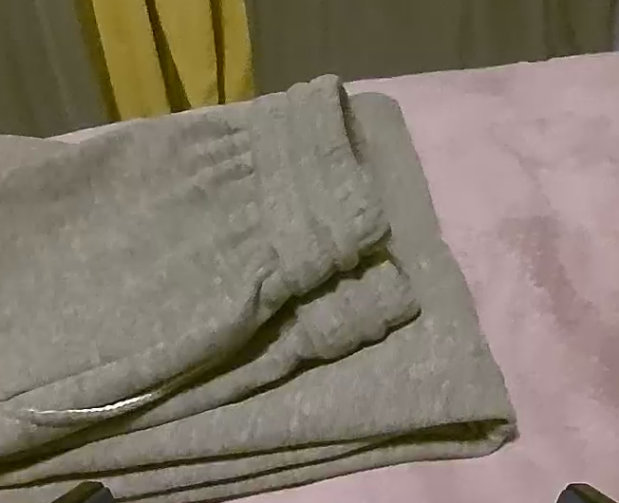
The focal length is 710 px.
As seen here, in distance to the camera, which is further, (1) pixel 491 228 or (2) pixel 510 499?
(1) pixel 491 228

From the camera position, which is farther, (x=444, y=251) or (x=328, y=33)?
(x=328, y=33)

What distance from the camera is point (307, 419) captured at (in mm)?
272

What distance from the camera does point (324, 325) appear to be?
290 mm

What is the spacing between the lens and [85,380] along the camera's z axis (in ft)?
0.889

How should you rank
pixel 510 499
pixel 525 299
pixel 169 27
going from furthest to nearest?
1. pixel 169 27
2. pixel 525 299
3. pixel 510 499

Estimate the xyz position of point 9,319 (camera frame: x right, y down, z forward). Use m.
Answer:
(-0.145, 0.030, 0.320)

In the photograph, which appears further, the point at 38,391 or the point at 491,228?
the point at 491,228

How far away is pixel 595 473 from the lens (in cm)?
24.7

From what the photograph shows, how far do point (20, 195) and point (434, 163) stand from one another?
249mm

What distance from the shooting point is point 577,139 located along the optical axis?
1.479ft

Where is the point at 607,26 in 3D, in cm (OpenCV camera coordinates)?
(53.4, -42.4, 116.7)

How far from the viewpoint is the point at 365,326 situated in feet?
0.959

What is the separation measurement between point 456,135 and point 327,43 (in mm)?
775

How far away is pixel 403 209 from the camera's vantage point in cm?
37.2

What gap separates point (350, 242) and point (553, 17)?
106.3cm

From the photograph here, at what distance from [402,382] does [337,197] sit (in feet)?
0.293

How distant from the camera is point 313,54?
3.906ft

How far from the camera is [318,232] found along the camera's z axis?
30.6 cm

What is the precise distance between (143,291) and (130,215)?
67 millimetres

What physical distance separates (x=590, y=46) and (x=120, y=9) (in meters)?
0.820

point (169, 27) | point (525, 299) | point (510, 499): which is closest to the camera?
point (510, 499)

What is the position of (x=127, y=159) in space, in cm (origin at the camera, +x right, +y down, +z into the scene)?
(-10.2, -5.3, 38.9)
